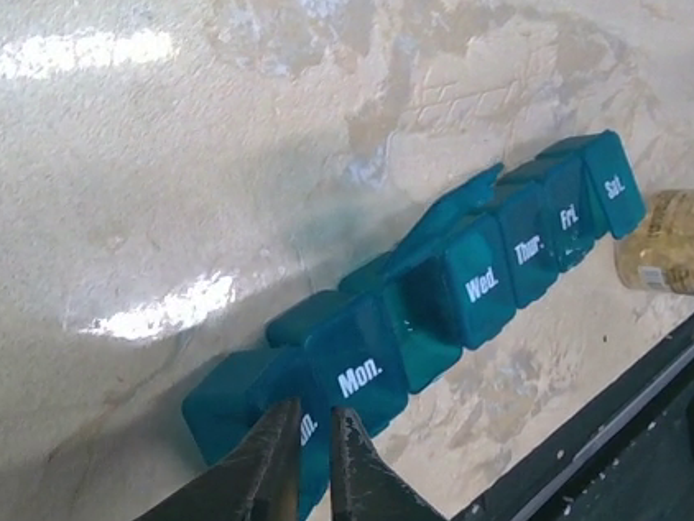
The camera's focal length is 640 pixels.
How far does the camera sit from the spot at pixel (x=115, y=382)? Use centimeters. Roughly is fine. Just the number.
15
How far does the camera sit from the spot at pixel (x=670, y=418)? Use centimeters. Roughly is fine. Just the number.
37
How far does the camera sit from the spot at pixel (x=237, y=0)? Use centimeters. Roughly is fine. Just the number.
17
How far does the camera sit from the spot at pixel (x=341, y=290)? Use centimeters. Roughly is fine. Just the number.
19
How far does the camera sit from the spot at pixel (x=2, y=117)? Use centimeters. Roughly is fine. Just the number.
14
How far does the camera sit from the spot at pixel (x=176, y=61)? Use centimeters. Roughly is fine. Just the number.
16
